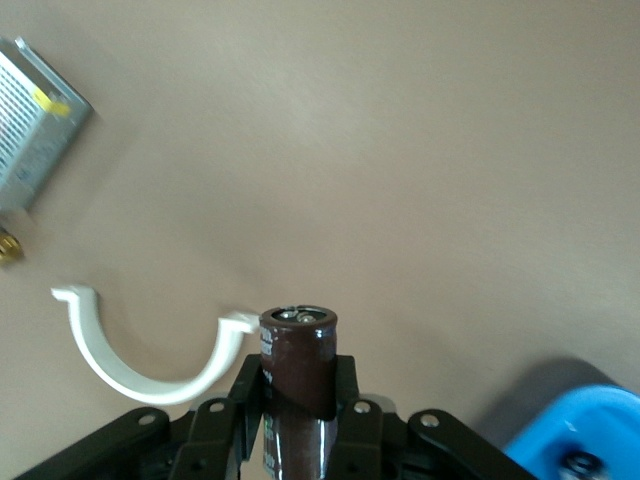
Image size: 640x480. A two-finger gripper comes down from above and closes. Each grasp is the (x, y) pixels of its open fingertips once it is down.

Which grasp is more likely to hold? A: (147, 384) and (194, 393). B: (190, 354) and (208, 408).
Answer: B

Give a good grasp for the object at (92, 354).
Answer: [[158, 404], [159, 371]]

